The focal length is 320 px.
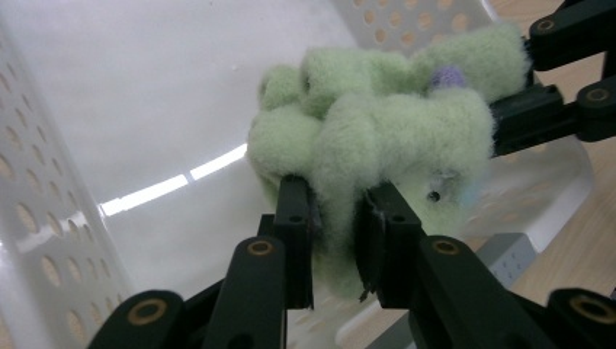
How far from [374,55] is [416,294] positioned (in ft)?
0.244

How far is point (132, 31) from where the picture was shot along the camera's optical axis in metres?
0.173

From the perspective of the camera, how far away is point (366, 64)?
10.1 cm

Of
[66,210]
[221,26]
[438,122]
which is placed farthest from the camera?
[221,26]

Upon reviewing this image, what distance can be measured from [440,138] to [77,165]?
6.15 inches

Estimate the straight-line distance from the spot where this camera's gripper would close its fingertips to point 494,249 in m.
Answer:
0.065

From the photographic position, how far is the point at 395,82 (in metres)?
0.105

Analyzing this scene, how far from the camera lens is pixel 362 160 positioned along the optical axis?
0.260 ft

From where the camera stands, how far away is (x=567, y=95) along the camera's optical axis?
31.0cm

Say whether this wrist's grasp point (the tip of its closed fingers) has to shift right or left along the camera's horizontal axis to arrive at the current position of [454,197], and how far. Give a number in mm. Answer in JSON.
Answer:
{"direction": "right", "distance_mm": 33}

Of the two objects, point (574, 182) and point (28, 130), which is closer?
point (28, 130)

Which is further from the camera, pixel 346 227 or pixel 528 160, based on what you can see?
pixel 528 160

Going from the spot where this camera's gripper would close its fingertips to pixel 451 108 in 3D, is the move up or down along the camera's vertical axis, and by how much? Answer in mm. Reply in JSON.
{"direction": "up", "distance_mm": 25}

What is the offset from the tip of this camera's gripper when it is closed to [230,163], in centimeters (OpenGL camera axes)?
(-5.2, 1.4, -5.9)

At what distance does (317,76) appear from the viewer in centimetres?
9.5

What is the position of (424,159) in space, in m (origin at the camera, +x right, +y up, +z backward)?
(0.031, 0.004, -0.084)

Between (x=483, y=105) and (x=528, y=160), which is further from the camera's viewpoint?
(x=528, y=160)

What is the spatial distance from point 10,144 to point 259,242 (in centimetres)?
8.9

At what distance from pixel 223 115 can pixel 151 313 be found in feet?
0.454

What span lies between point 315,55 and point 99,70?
129 mm

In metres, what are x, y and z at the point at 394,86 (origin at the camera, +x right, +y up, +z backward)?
(0.029, 0.029, -0.105)

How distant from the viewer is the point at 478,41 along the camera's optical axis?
0.100m

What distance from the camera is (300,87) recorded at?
0.337ft

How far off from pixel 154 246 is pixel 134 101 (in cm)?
7.6

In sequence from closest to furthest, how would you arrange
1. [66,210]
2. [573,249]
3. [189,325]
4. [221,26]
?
1. [189,325]
2. [66,210]
3. [221,26]
4. [573,249]

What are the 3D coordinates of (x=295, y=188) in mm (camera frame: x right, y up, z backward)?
(-3, -4, -86)

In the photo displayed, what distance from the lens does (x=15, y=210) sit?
0.262 feet
